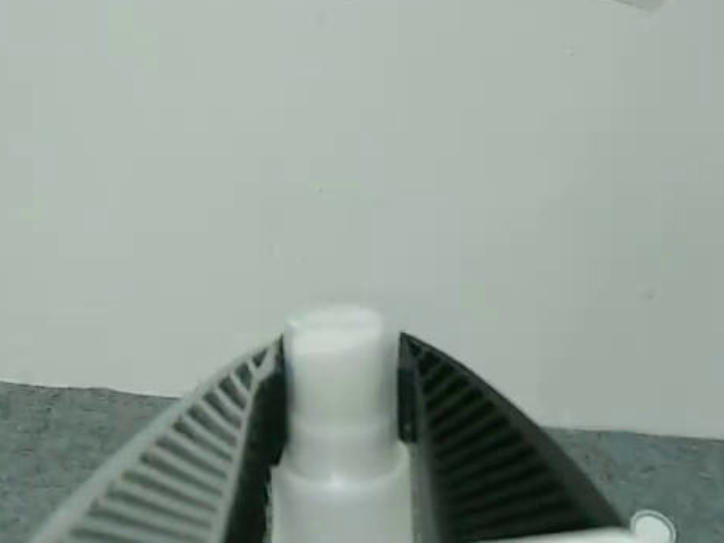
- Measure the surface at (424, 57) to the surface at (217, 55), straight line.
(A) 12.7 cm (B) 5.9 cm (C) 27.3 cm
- A
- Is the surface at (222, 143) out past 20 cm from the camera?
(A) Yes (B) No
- A
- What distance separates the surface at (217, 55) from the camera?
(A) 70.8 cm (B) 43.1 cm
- B
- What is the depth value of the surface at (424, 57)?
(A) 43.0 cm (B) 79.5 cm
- A
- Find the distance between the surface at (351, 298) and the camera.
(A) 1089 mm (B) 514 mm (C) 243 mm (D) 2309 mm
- B
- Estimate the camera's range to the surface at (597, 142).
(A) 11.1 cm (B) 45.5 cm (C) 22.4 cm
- B
